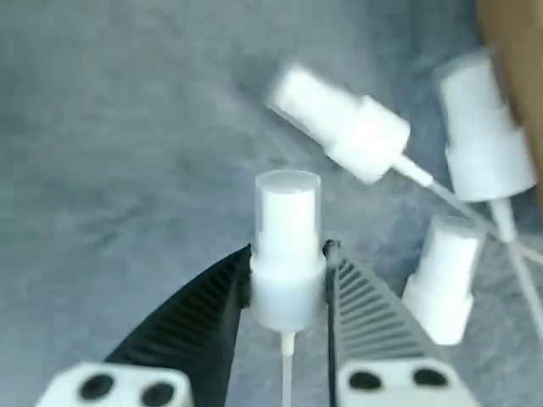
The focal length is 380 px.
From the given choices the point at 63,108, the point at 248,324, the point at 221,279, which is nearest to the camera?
the point at 221,279

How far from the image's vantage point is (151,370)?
80mm

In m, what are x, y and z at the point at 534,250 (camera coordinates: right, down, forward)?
(0.097, 0.018, 0.141)

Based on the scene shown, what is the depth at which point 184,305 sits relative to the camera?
0.334ft

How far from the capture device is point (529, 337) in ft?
0.50

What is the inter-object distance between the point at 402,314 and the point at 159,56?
0.11m

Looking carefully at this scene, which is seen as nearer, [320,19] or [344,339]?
[344,339]

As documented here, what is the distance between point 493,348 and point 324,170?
101 millimetres

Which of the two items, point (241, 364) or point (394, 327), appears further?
point (241, 364)

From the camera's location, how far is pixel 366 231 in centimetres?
14.7

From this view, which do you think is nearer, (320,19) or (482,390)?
(320,19)

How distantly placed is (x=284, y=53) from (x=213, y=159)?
46 mm

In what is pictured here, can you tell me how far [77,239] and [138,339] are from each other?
9.4 cm

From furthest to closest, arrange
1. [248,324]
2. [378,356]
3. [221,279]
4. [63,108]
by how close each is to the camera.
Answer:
[248,324], [63,108], [221,279], [378,356]

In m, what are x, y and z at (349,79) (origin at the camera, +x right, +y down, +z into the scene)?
(0.026, -0.042, 0.129)

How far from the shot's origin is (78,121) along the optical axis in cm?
14.8

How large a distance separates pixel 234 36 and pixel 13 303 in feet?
0.53

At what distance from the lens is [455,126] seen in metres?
0.12

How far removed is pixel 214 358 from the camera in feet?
0.29

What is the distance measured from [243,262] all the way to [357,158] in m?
0.05

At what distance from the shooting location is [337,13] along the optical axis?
0.402 ft

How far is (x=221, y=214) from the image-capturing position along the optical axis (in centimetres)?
15.3

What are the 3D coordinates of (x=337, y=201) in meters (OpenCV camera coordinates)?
(0.025, -0.001, 0.145)
